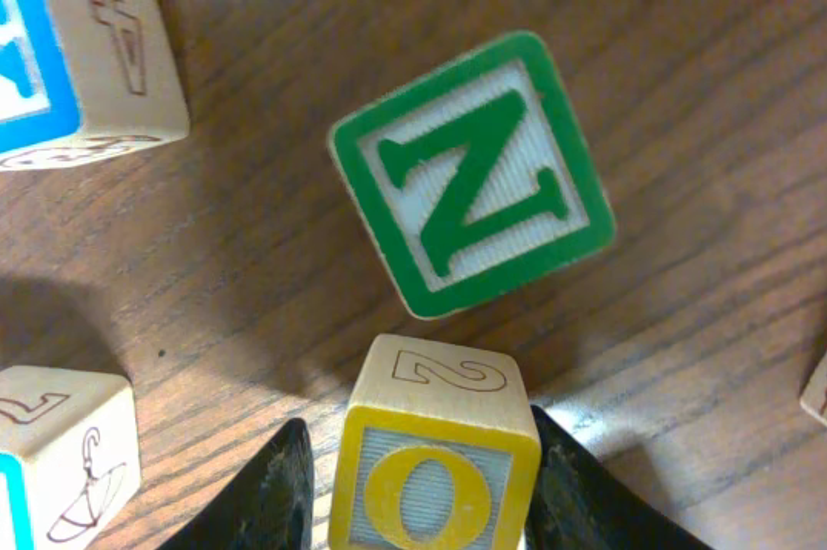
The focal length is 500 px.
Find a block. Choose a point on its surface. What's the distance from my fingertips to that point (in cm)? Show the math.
Where the fingertips would meet: pixel (399, 457), depth ≈ 9.5 cm
Block: pixel (461, 159), depth ≈ 6.3 cm
Ahead = object depth - fingertip depth = 6.3 - 9.5 = -3.2 cm
Right of the fingertips ≈ 0.8 cm
Down from the fingertips ≈ -4.9 cm
Total distance = √(ahead² + right² + down²) = √((-3.2)² + 0.8² + (-4.9)²) = 5.9 cm
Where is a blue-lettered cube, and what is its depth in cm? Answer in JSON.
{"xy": [48, 92], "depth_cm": 6.8}
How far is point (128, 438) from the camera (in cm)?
11.2
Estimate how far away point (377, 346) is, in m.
0.098
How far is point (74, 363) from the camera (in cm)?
11.3
